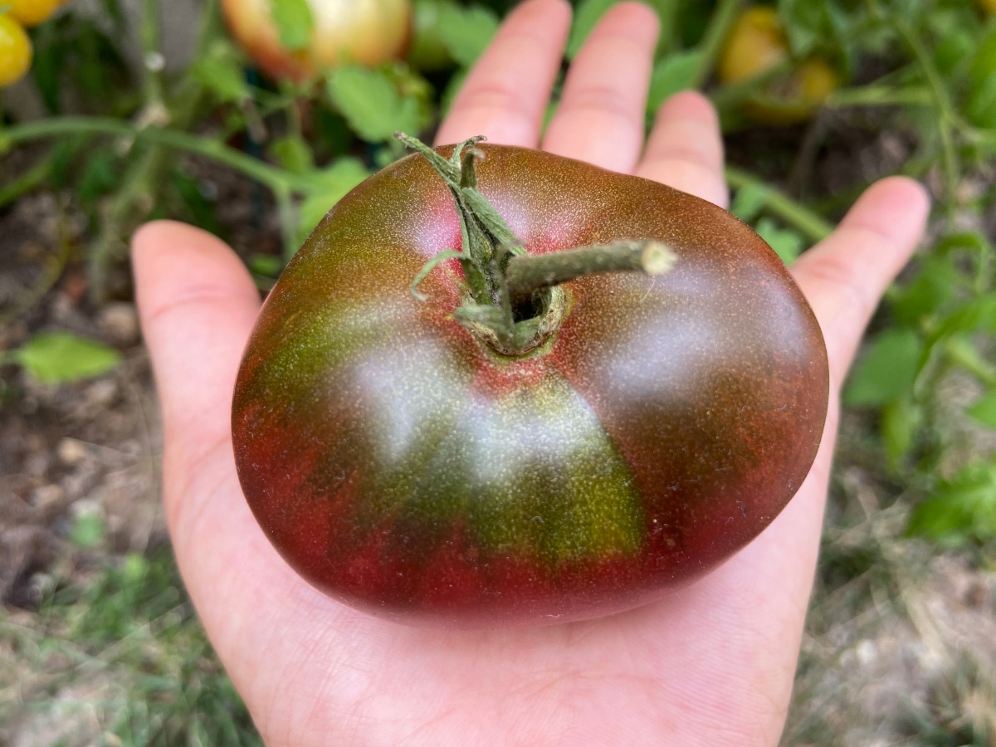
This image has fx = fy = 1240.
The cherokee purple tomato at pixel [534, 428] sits 7.8 inches from the camera.
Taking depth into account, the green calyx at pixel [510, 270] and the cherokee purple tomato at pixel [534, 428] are 1.0 inches apart.
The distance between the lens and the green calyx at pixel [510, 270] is 7.5 inches.
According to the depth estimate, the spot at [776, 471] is 8.1 inches from the camera.
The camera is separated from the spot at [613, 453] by 7.8 inches.
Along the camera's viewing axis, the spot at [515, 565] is 7.9 inches out.
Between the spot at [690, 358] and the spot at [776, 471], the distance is 1.0 inches.
